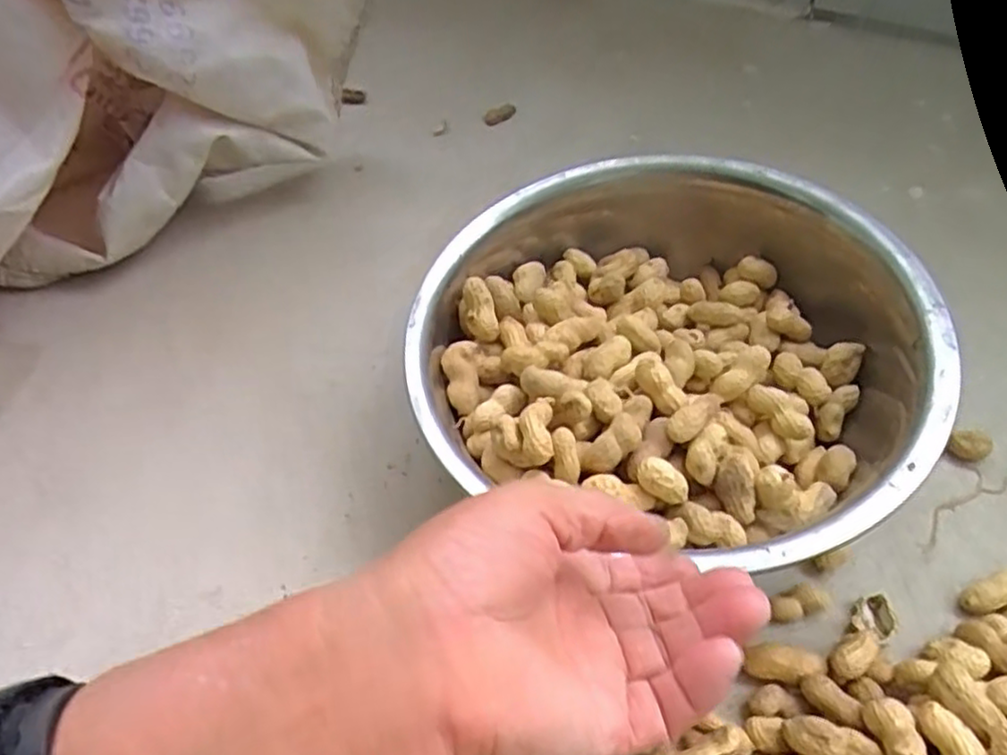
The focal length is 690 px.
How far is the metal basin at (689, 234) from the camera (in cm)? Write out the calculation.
Edge pixels: (403, 364), (961, 364)
Physical size ≈ 32.1 cm
Apparent size = 961 - 403 = 558 px
Depth = focal length × physical size / apparent size = 690 × 32.1 / 558 = 39.7 cm
